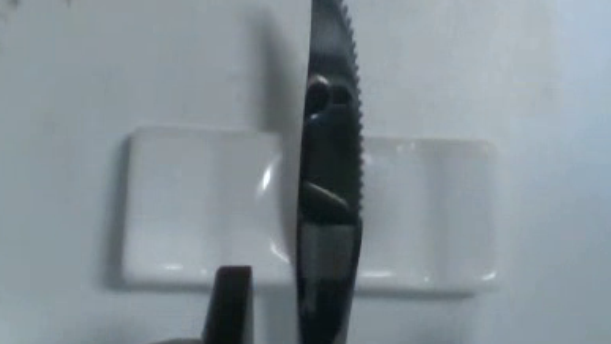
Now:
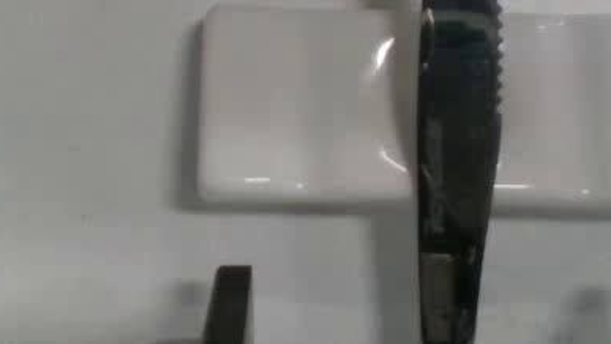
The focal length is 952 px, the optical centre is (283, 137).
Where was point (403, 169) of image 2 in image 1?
[287, 260]
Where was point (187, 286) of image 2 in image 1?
out of view
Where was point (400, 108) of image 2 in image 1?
[286, 210]
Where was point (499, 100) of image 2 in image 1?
[362, 207]
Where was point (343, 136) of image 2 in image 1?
[241, 233]
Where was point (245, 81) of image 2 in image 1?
[164, 187]
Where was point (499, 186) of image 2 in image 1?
[363, 273]
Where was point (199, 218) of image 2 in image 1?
[124, 297]
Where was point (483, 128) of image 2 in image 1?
[349, 229]
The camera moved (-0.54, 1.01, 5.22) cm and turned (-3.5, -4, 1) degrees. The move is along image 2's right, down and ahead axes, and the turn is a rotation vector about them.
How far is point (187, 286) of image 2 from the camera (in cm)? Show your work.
Match in image 1: out of view, so can't triangulate
Estimated depth ≈ 20.3 cm
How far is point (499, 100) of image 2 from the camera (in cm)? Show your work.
Match in image 1: (362, 207)
Lens distortion: small
Corrected for the turn = (362, 207) rotated by (3.5, 4, -1) degrees = (430, 147)
Disparity in x = 430 − 499 = -69 px
Pixels from centre = 430 − 283 = 147 px
Depth = (focal length × move right − pixels from centre × move ahead) ÷ disparity = (952 × (-0.54) − 147 × 5.22) ÷ (-69) = (-514.08 − 767.34) ÷ (-69) = -1281.42 ÷ (-69) = 18.6 cm
